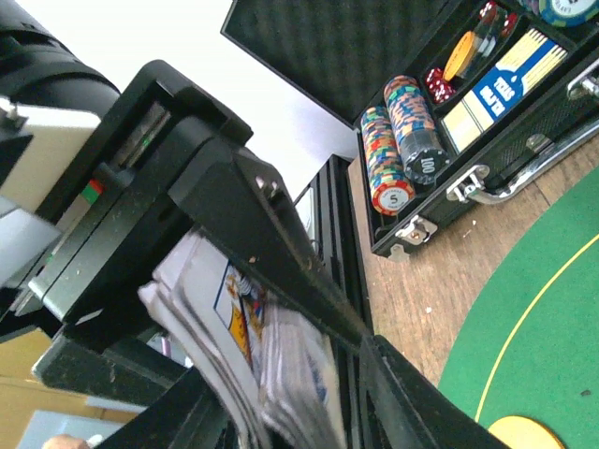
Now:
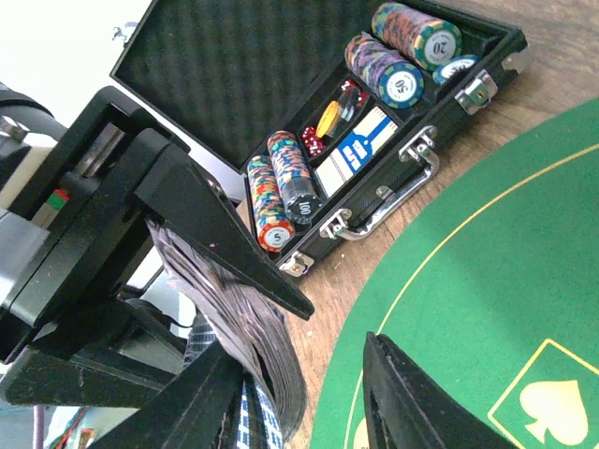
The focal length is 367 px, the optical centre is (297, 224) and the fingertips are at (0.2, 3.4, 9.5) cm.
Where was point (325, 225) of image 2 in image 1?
[453, 186]
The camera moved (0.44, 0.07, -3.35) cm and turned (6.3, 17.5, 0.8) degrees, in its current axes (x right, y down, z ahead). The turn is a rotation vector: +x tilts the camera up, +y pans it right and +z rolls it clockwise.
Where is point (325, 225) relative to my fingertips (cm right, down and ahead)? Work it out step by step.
Same point in image 1: (453, 186)
Lens distortion: small
Without the rotation = (453, 186) rotated by (-6.3, -17.5, -0.8) degrees = (332, 227)
Shift in x = 332 - 325 = 7 px, too small to triangulate
Depth ~ 32.3 cm
Right of the camera = (x - centre x) * depth / focal length = (325 - 297) * 32.3 / 367 = 2.5 cm
Down from the camera = (y - centre y) * depth / focal length = (225 - 224) * 32.3 / 367 = 0.1 cm
Offset = (right, down, depth) - fingertips = (2.5, 0.1, 32.3) - (0.2, 3.4, 9.5) = (2.3, -3.3, 22.8) cm
Would the fingertips close on that exact spot? no
